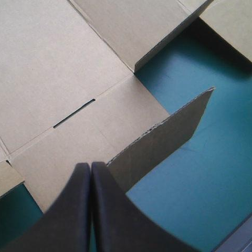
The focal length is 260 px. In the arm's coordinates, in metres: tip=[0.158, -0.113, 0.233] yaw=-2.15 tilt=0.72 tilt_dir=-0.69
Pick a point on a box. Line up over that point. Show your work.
Box: at (26, 68)
Spot straight below the gripper: (76, 197)
Offset right in the picture ~ -0.059 m
Offset up in the picture ~ 0.153 m
Picture right, in the arm's axes = (cos(yaw), sin(yaw)) = (cos(-2.15), sin(-2.15)) = (-0.547, -0.837)
Picture up, in the arm's axes = (-sin(yaw), cos(yaw)) = (0.837, -0.547)
Move = offset right * picture right + offset up * picture up = -0.059 * (-0.547, -0.837) + 0.153 * (0.837, -0.547) = (0.160, -0.034) m
Target = tip + move = (0.158, -0.113) + (0.160, -0.034) = (0.318, -0.147) m
Length of the move = sqrt(0.160**2 + (-0.034)**2) = 0.164 m
Already lined up (within 0.02 m)? 0.164 >= 0.02, so no
